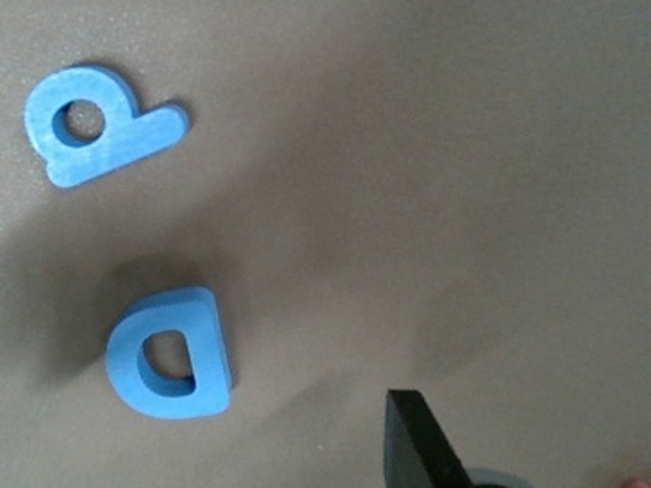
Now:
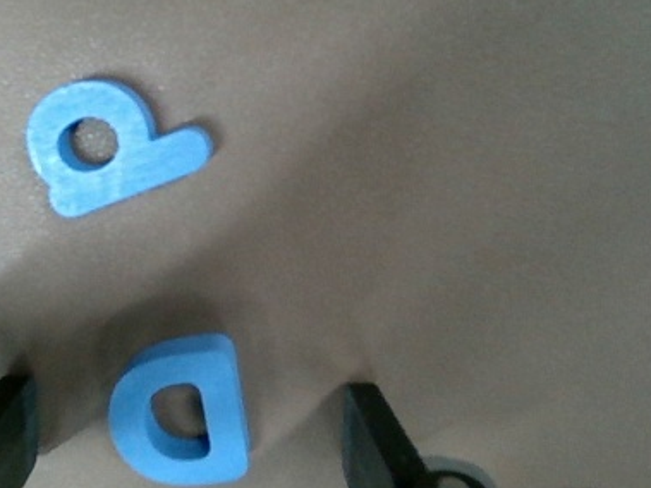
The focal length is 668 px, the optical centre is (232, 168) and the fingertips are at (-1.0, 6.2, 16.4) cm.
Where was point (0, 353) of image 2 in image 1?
[9, 309]
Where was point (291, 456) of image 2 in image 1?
[268, 392]
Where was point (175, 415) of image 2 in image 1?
[164, 358]
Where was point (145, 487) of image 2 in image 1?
[140, 421]
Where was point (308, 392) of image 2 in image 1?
[283, 336]
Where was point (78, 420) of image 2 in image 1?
[80, 363]
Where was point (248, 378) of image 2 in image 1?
[227, 325]
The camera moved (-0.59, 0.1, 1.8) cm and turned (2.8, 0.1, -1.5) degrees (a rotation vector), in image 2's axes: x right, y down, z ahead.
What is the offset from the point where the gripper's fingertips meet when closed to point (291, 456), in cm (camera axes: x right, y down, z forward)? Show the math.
Match in image 1: (268, 392)
Lens distortion: small
Corrected for the turn = (268, 392) rotated by (-2.8, -0.1, 1.5) degrees = (261, 430)
Disparity in x = 261 - 291 = -30 px
Pixels from centre = 261 - 232 = 29 px
Depth = (focal length × move right - pixels from centre × move ahead) / disparity = (668 × (-0.59) - 29 × 1.8) / (-30) = (-394.12 - 52.2) / (-30) = -446.32 / (-30) = 14.9 cm
Right of the camera = (x - centre x) × depth / focal length = (291 - 232) × 14.9 / 668 = 1.3 cm
Down from the camera = (y - centre y) × depth / focal length = (456 - 168) × 14.9 / 668 = 6.4 cm
Offset = (right, down, depth) - fingertips = (1.3, 6.4, 14.9) - (-1.0, 6.2, 16.4) = (2.3, 0.2, -1.5) cm
Between the fingers? maybe
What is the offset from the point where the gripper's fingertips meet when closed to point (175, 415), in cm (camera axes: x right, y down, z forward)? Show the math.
Match in image 1: (164, 358)
Lens distortion: small
Corrected for the turn = (164, 358) rotated by (-2.8, -0.1, 1.5) degrees = (156, 392)
Disparity in y = 392 - 415 = -23 px
Pixels from centre = 392 - 168 = 224 px
Depth = (focal length × move down - pixels from centre × move ahead) / disparity = (668 × 0.1 - 224 × 1.8) / (-23) = (66.8 - 403.2) / (-23) = -336.4 / (-23) = 14.6 cm
Right of the camera = (x - centre x) × depth / focal length = (175 - 232) × 14.6 / 668 = -1.2 cm
Down from the camera = (y - centre y) × depth / focal length = (415 - 168) × 14.6 / 668 = 5.4 cm
Offset = (right, down, depth) - fingertips = (-1.2, 5.4, 14.6) - (-1.0, 6.2, 16.4) = (-0.2, -0.8, -1.8) cm
Between the fingers? yes
